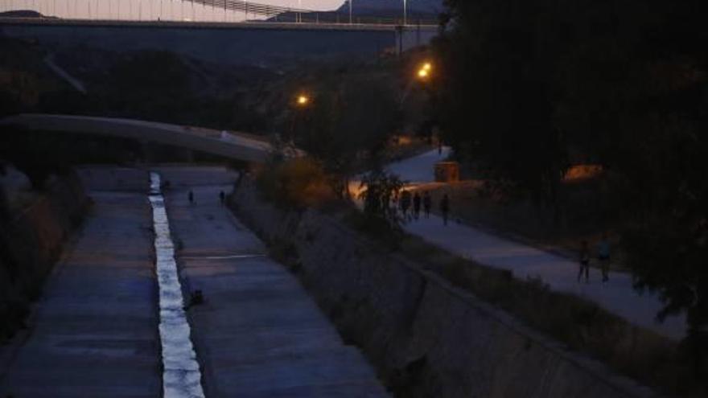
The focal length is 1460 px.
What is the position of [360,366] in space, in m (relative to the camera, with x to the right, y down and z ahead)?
(0.11, 3.02, 26.41)

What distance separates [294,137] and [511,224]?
22750 millimetres

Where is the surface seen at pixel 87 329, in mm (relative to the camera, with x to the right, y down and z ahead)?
(-5875, 2871, 32219)

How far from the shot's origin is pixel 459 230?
123 ft

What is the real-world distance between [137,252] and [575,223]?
70.6 ft

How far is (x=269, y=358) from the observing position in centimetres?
2800

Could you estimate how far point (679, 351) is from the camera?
1532cm

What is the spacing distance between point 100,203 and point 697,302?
6481cm

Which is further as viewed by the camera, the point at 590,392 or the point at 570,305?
the point at 570,305

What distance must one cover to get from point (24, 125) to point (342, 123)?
35.2m

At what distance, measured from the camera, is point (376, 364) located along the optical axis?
1025 inches

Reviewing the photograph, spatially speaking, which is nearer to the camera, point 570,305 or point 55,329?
point 570,305

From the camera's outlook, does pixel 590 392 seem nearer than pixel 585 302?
Yes

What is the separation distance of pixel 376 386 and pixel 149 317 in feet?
35.9

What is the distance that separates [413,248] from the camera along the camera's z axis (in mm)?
29906

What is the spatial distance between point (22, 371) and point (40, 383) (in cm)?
117

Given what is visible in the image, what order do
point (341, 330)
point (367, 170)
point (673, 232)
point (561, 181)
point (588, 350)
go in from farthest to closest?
point (367, 170)
point (561, 181)
point (341, 330)
point (588, 350)
point (673, 232)

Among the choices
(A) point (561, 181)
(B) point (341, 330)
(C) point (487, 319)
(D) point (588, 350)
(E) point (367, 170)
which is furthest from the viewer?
(E) point (367, 170)

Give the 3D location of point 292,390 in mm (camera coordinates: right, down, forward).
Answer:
(-1044, 3248, 24812)

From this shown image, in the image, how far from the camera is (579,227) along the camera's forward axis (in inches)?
1307

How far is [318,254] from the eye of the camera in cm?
4000

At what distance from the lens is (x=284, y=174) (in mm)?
53625

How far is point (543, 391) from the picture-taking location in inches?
669
